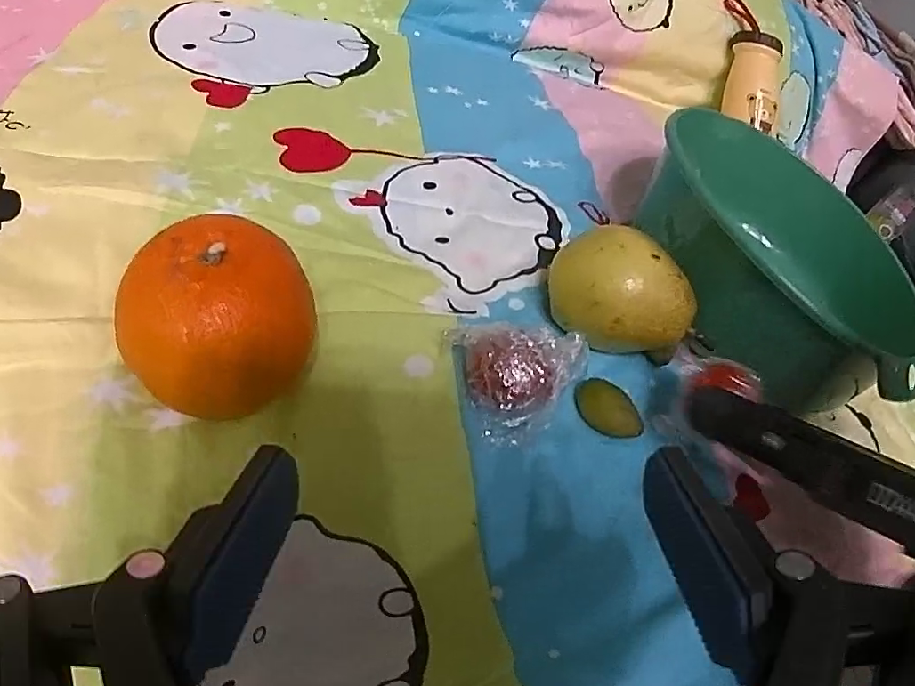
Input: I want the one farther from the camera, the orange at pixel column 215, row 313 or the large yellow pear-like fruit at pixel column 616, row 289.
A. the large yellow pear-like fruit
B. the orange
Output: A.
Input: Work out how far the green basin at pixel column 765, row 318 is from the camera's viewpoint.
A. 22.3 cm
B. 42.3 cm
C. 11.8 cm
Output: A.
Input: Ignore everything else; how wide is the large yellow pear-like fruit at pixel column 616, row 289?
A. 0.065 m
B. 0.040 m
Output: A.
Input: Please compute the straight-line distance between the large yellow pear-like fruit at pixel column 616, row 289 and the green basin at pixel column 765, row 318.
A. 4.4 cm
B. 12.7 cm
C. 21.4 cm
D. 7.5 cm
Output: D.
